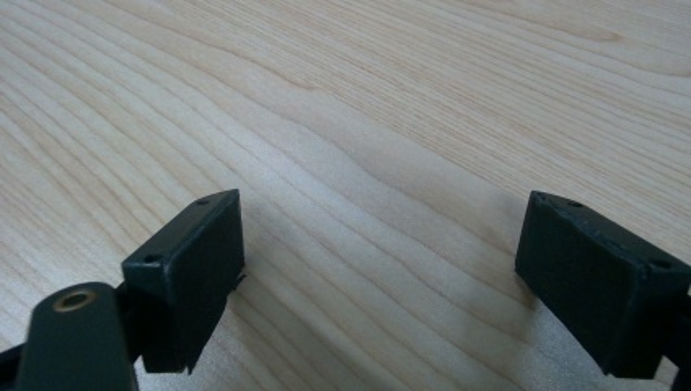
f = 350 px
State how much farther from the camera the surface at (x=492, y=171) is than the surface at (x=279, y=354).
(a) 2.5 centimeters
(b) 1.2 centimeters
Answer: a
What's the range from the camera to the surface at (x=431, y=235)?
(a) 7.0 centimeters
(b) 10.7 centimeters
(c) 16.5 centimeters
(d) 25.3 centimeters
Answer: b
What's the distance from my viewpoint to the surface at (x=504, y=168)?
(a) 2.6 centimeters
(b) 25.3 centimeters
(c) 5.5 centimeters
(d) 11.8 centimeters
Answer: d
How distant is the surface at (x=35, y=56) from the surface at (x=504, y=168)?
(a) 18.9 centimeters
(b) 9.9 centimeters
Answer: a
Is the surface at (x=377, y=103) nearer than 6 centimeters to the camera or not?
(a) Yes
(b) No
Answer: b
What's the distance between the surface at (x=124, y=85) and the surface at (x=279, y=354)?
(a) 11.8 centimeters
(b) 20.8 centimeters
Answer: a
